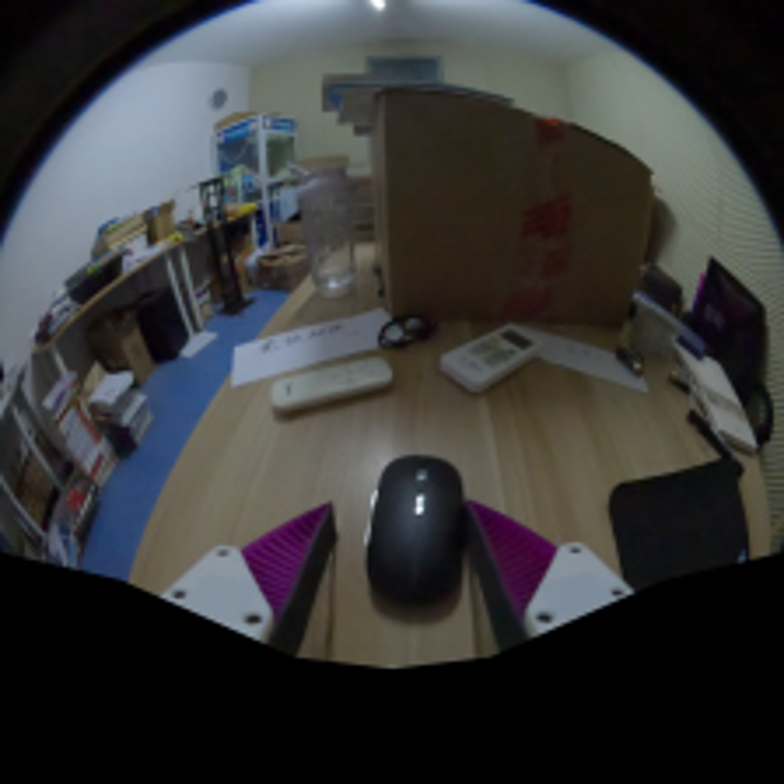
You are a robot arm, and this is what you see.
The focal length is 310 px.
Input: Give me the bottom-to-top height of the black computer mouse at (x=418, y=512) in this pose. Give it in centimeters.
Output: 4.5 centimetres.
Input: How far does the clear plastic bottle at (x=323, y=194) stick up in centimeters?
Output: 19.7 centimetres.
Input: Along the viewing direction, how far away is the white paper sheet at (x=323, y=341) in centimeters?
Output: 37.1 centimetres.
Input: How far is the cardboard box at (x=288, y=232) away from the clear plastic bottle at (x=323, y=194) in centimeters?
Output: 275.6 centimetres.
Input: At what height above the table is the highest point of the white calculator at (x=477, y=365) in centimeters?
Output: 1.9 centimetres.
